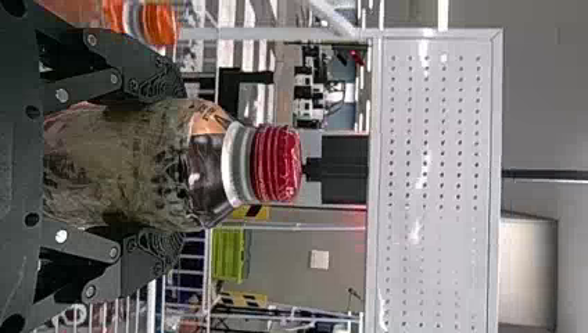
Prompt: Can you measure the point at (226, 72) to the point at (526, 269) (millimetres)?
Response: That's roughly 2253 millimetres.

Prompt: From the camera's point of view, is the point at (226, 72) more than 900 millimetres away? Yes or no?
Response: yes

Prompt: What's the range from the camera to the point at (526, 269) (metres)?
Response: 1.935 metres, roughly.

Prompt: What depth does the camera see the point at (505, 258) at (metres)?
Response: The depth is 1.955 metres.

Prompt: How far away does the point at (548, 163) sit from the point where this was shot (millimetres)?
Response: Estimated at 2091 millimetres.

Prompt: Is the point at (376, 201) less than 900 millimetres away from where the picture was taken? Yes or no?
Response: yes

